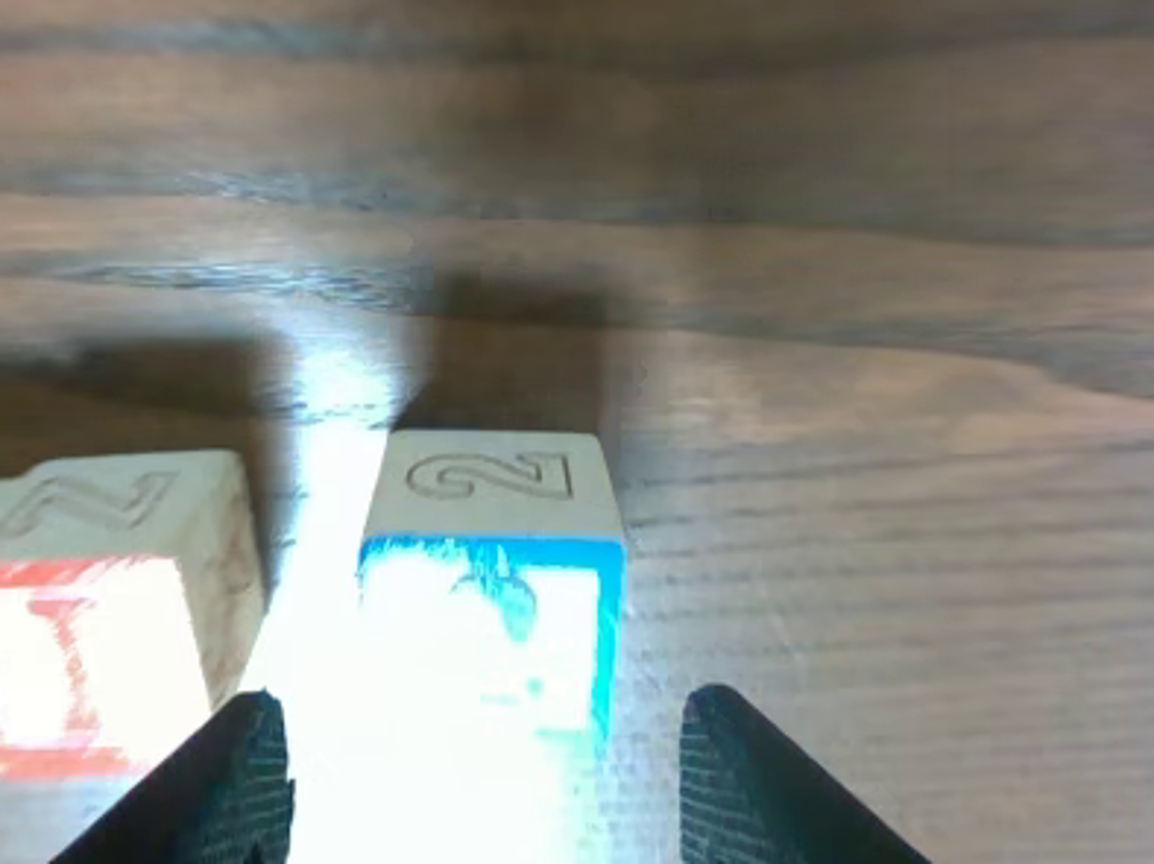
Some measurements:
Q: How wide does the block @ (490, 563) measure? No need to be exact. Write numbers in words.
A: Twenty-nine millimetres.
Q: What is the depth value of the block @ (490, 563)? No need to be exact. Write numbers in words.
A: One hundred four millimetres.
